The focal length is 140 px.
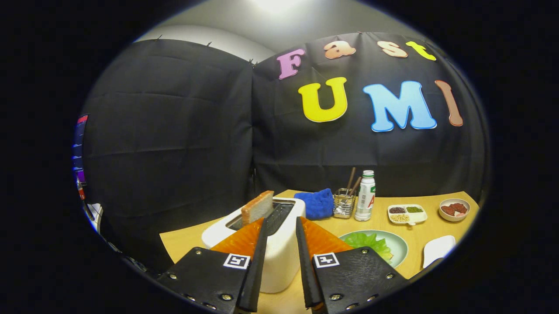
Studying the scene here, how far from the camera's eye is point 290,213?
0.23 metres

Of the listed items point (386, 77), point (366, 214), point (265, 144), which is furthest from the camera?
point (265, 144)

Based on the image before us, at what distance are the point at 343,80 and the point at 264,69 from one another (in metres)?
0.73

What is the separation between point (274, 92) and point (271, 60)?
42.5 centimetres

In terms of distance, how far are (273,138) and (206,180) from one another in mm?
557

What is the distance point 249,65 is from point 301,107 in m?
0.78

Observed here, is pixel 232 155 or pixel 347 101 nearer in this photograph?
pixel 347 101

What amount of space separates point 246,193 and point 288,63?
122.2cm

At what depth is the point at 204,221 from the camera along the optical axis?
2.510ft

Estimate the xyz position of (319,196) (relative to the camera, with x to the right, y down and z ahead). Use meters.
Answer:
(0.149, 0.160, 0.561)

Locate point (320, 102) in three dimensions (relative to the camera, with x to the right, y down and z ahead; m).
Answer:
(0.217, -0.402, 0.749)

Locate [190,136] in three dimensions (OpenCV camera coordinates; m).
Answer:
(-0.549, -0.178, 0.701)

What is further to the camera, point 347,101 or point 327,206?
point 347,101

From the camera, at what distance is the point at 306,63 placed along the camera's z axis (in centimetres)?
76.3

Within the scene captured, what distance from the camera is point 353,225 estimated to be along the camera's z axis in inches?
16.00

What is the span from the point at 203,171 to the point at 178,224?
0.43 meters

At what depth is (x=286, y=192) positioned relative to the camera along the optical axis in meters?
0.86

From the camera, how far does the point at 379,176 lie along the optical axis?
0.59 m

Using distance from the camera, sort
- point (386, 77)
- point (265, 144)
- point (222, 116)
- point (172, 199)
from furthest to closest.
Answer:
point (265, 144) > point (222, 116) > point (172, 199) > point (386, 77)

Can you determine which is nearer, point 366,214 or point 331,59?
point 366,214

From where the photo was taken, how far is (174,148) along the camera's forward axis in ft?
2.04

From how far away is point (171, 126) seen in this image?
0.59 metres

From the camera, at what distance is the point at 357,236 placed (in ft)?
0.98
